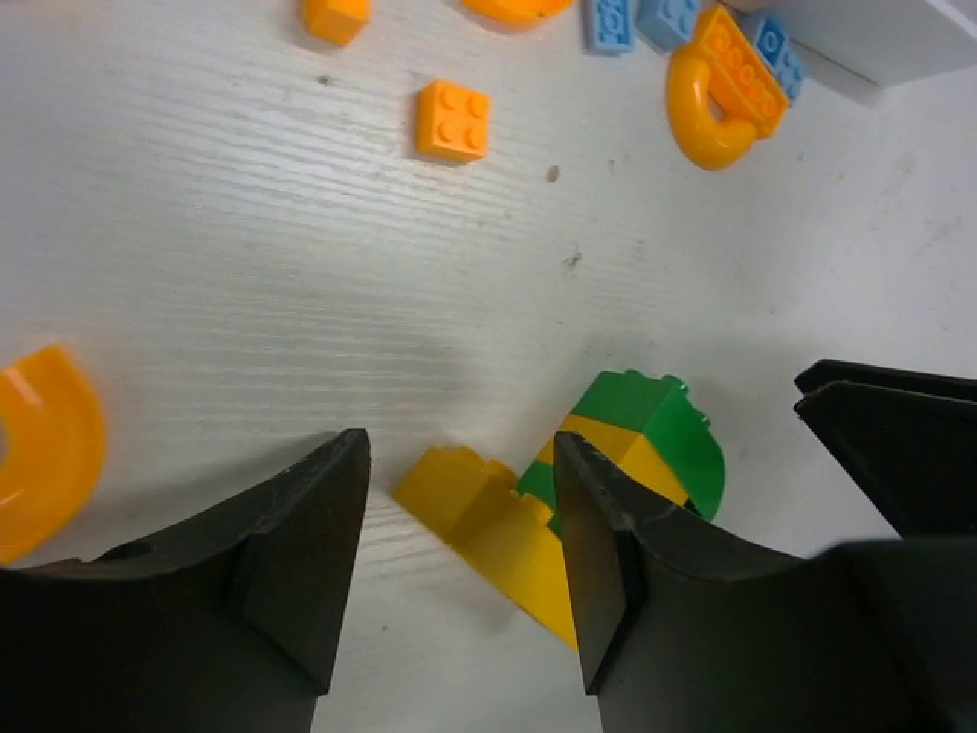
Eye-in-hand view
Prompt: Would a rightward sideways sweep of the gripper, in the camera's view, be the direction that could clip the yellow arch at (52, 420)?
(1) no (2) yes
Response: 1

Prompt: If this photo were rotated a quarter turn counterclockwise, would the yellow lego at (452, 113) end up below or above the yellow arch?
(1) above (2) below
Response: 1

